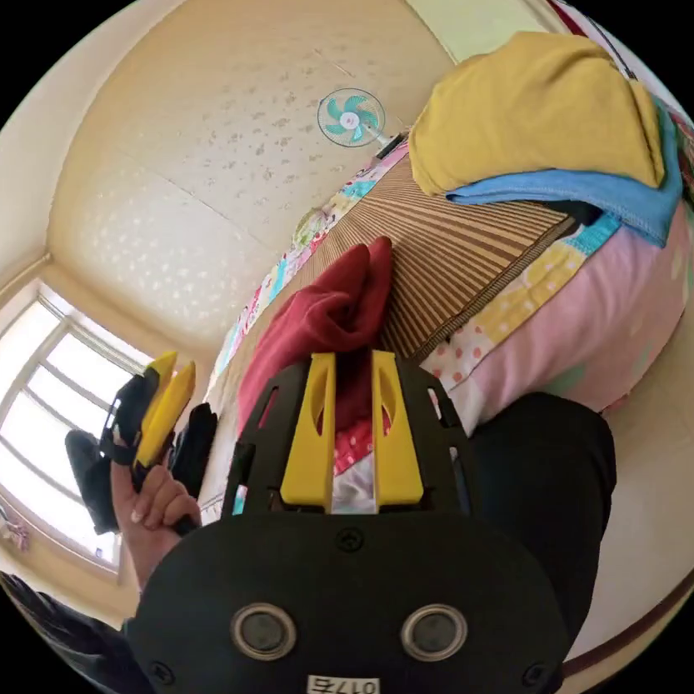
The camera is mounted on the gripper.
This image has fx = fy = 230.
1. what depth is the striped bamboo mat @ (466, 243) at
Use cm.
About 29.6 cm
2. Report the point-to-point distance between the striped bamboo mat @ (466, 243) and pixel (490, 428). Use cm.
About 25.2 cm
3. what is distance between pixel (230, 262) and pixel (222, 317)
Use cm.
About 57.0 cm
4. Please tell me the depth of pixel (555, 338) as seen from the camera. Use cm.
About 17.0 cm
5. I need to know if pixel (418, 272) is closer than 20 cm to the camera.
No
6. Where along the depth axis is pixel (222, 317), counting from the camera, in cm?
About 210.7 cm
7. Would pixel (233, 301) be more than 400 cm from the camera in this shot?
No
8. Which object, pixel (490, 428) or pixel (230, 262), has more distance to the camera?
Pixel (230, 262)
